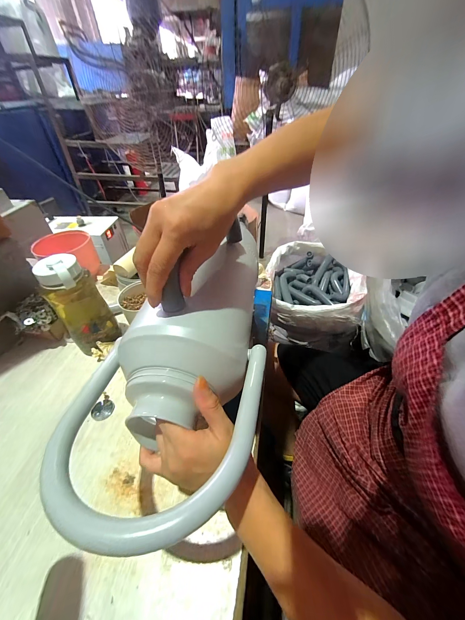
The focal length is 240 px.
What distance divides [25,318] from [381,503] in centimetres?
70.9

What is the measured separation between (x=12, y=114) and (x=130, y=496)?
2.655m

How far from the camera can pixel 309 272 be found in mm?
1001

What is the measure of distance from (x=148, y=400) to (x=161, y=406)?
0.015 meters

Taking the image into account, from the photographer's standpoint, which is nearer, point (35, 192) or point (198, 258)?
point (198, 258)

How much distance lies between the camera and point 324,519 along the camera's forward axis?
41.9cm

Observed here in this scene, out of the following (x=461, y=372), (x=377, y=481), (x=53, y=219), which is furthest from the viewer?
(x=53, y=219)

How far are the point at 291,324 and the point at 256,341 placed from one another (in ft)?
0.945

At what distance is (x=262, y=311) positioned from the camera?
582 millimetres

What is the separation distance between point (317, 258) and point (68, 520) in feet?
3.211

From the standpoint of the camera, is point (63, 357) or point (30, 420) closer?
point (30, 420)

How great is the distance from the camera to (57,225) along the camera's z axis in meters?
1.599

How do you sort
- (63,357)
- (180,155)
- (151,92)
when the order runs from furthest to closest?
(180,155) → (151,92) → (63,357)

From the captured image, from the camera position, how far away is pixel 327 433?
0.453 meters

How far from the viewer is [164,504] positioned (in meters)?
0.334

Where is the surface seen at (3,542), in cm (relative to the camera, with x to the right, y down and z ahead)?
(-29.6, 30.1, 31.3)

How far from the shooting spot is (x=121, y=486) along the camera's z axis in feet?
1.147

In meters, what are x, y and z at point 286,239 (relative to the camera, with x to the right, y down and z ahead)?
(0.550, -0.716, 2.451)

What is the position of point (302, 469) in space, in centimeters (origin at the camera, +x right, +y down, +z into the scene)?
(14.6, 33.2, 50.5)

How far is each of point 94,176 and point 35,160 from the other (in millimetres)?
445

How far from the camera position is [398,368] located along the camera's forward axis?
293 millimetres

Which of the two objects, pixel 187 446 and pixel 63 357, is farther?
pixel 63 357

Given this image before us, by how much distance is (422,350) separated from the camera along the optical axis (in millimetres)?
252
